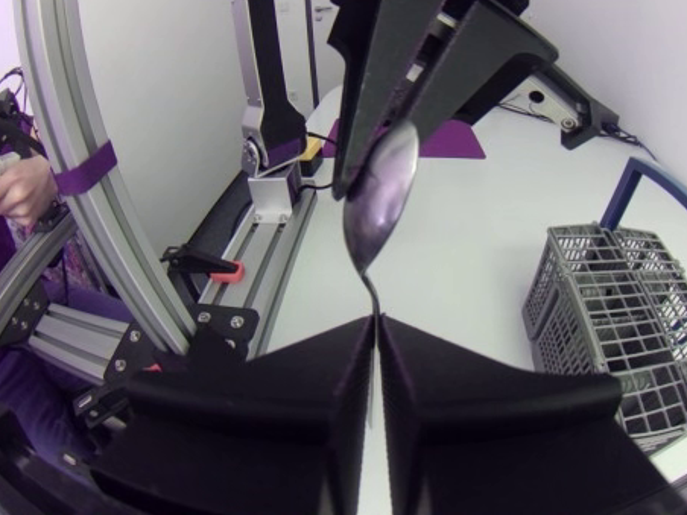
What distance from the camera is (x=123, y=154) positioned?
1.278 meters

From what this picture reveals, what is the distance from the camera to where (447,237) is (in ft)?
1.558

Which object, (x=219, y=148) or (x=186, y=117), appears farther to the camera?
(x=219, y=148)

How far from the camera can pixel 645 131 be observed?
2.198ft

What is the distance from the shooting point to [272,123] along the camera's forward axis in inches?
15.69

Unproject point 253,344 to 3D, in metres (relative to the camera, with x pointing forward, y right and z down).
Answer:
(0.329, -0.091, 0.086)

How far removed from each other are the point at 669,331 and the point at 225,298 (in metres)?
0.425

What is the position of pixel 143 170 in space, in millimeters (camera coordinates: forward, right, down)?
(1426, -970, -392)

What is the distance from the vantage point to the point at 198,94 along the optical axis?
1.720 m

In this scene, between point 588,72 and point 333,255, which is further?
point 588,72

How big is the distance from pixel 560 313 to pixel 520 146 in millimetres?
577

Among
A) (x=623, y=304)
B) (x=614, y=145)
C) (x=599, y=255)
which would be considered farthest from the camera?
(x=614, y=145)

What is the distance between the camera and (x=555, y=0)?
3.286ft

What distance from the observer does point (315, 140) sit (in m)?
0.637

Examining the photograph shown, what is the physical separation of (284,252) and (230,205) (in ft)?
6.096

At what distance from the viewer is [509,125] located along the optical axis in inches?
31.34

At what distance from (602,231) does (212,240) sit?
190.8 cm

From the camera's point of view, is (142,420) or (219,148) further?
(219,148)

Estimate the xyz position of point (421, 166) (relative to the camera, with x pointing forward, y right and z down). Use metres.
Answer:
(0.644, 0.151, -0.177)

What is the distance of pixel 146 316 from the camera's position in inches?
8.89

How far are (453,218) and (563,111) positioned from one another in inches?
15.78

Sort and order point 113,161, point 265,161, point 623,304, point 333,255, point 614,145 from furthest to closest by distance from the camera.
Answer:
point 614,145 > point 333,255 > point 265,161 > point 623,304 > point 113,161

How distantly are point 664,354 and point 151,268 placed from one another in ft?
1.224
